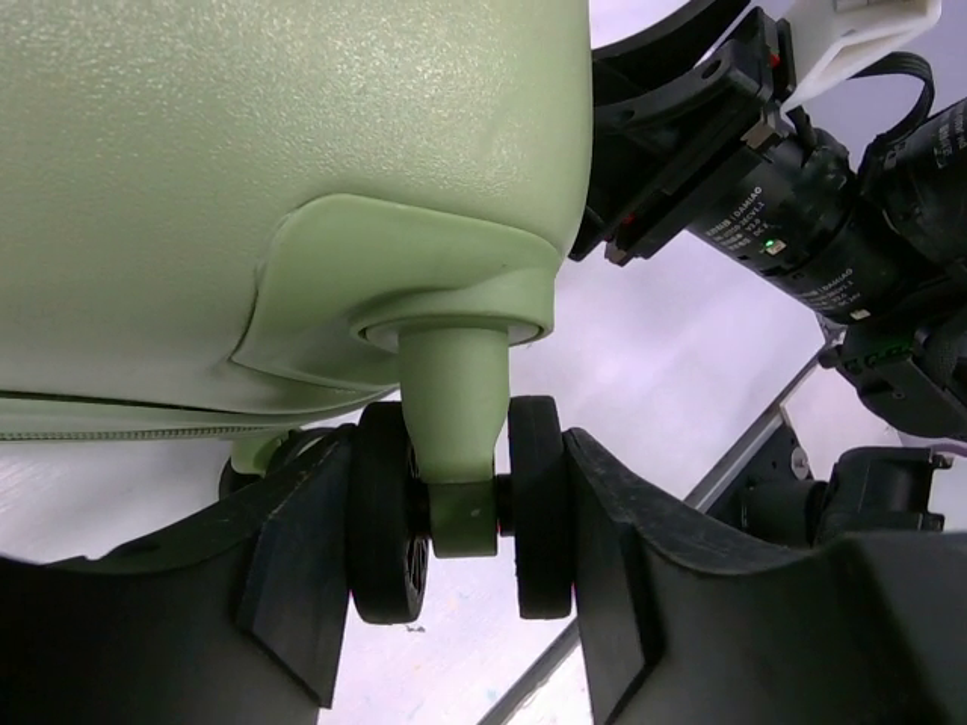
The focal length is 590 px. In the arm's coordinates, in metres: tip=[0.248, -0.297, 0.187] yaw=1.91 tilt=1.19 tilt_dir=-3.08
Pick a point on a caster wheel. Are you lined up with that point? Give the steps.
Caster wheel: pixel (387, 555)
Where the gripper would land if lowered straight down: (464, 435)
Offset right in the picture: about -0.026 m
Offset up in the picture: about -0.027 m
Picture right, in the arm's axes = (cos(yaw), sin(yaw)) = (cos(1.91), sin(1.91)) = (-0.333, 0.943)
Picture up, in the arm's axes = (-sin(yaw), cos(yaw)) = (-0.943, -0.333)
Move = offset right * picture right + offset up * picture up = -0.026 * (-0.333, 0.943) + (-0.027) * (-0.943, -0.333) = (0.034, -0.016) m
Target = tip + move = (0.248, -0.297) + (0.034, -0.016) = (0.282, -0.313) m
Length of the move = sqrt(0.034^2 + (-0.016)^2) = 0.038 m
Lined up (within 0.02 m)? 0.038 >= 0.02, so no
